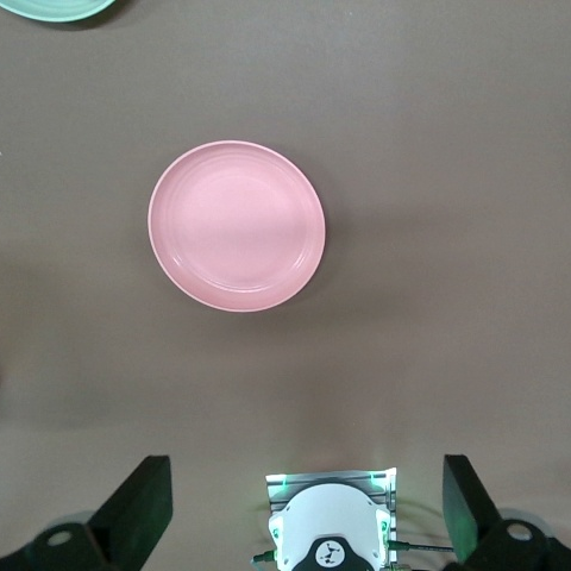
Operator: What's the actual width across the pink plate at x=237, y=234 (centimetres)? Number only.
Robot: 19.6
